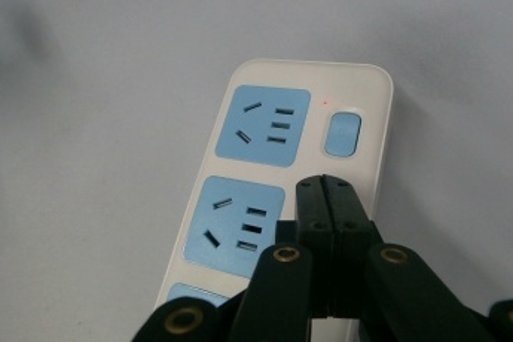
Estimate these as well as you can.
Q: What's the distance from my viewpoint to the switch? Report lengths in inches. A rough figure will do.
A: roughly 5in
